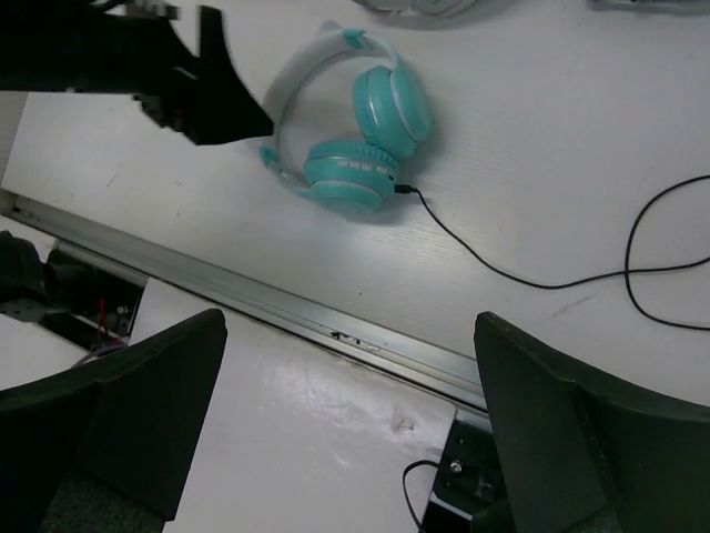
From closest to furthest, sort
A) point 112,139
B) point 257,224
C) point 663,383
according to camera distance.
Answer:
point 663,383 < point 257,224 < point 112,139

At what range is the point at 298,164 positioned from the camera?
0.488 metres

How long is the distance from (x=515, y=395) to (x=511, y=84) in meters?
0.374

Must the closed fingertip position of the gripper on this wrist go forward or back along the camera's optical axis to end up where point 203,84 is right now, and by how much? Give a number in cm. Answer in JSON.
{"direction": "forward", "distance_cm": 18.6}

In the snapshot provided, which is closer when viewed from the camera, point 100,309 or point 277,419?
point 277,419

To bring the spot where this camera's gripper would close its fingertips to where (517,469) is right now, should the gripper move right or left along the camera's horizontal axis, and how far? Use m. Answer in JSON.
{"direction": "right", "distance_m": 0.044}

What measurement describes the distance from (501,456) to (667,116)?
14.24 inches

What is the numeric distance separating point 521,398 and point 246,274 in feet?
1.420

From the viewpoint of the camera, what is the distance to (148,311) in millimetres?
544

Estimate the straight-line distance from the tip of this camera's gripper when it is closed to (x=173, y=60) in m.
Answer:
0.278

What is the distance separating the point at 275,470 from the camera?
45.2 cm

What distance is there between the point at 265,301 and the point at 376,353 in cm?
14.3

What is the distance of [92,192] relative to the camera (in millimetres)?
620

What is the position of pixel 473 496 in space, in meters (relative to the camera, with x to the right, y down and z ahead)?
(0.094, 0.202, 0.374)

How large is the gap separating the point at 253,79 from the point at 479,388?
0.435 metres

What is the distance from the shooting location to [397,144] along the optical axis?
390 millimetres

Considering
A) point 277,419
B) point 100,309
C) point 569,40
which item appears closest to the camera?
point 569,40

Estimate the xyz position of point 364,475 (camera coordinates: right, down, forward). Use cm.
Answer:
(0.0, 20.3, 41.4)

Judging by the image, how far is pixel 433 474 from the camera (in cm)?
38.9

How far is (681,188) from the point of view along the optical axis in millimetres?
346

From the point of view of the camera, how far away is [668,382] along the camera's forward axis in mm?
335

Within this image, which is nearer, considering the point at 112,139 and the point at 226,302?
the point at 226,302

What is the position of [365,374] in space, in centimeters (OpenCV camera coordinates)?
(0.1, 10.8, 42.4)

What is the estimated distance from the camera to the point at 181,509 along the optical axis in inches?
19.51

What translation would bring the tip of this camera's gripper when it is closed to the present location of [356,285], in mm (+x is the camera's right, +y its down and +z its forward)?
(-2, 4, 297)

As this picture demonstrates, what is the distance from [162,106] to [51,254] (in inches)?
17.08
